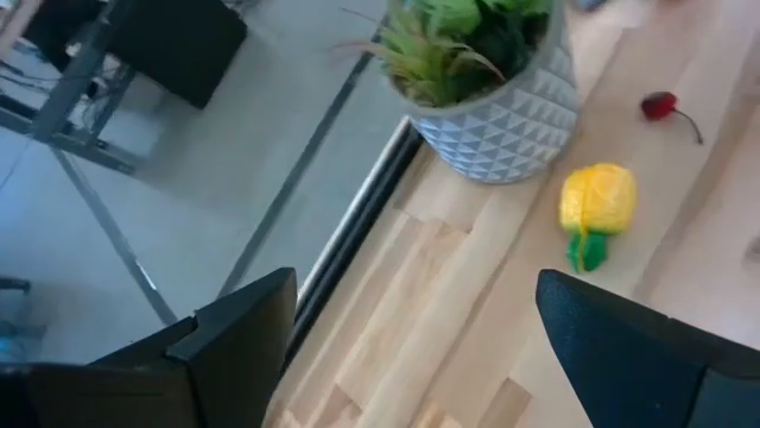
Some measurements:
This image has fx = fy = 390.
The span of the yellow fruit along its longest direction is 8 centimetres.
